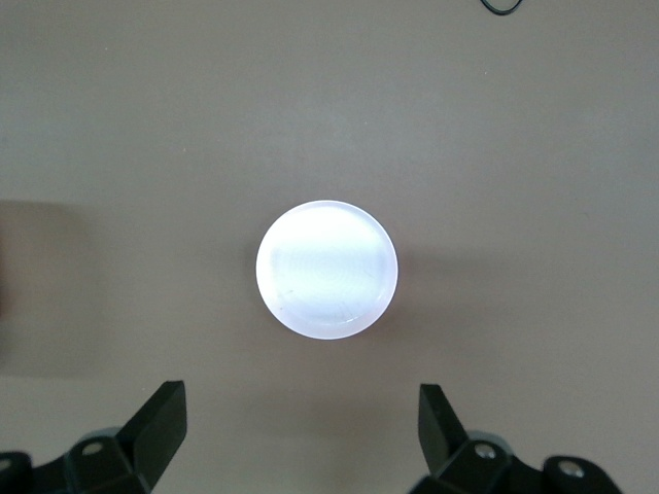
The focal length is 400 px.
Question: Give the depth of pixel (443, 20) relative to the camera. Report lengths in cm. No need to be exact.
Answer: 49

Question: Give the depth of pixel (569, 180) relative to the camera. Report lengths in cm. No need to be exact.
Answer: 51

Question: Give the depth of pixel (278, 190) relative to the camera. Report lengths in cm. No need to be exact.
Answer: 53

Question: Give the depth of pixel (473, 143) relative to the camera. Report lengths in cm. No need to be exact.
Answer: 51

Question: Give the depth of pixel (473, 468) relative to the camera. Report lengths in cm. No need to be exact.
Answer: 10

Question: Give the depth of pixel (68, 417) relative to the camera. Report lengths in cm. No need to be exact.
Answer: 59

